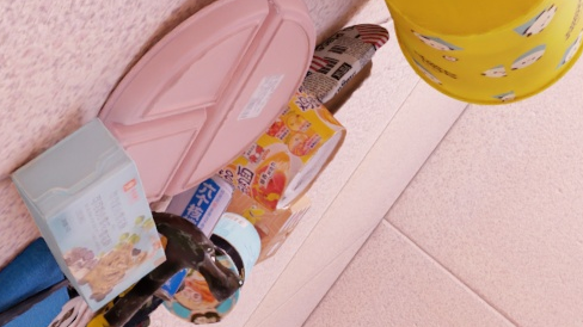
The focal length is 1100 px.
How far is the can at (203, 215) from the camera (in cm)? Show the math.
Edges: (224, 180), (161, 287)
Real size ~ 12.6 cm
Apparent size = sqrt((224 - 161)**2 + (287 - 180)**2) = 124 px
Distance = focal length * real size / apparent size = 1100 * 12.6 / 124 = 111.8 cm
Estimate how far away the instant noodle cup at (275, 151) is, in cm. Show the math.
Edges: (324, 106), (238, 194)
Real size ~ 12.0 cm
Apparent size = sqrt((324 - 238)**2 + (194 - 106)**2) = 123 px
Distance = focal length * real size / apparent size = 1100 * 12.0 / 123 = 107.3 cm
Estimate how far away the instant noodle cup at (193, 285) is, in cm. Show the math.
Edges: (250, 221), (186, 321)
Real size ~ 14.0 cm
Apparent size = sqrt((250 - 186)**2 + (321 - 221)**2) = 119 px
Distance = focal length * real size / apparent size = 1100 * 14.0 / 119 = 129.4 cm
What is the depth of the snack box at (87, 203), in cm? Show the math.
Edges: (51, 147), (139, 279)
Real size ~ 11.9 cm
Apparent size = sqrt((139 - 51)**2 + (279 - 147)**2) = 159 px
Distance = focal length * real size / apparent size = 1100 * 11.9 / 159 = 82.3 cm
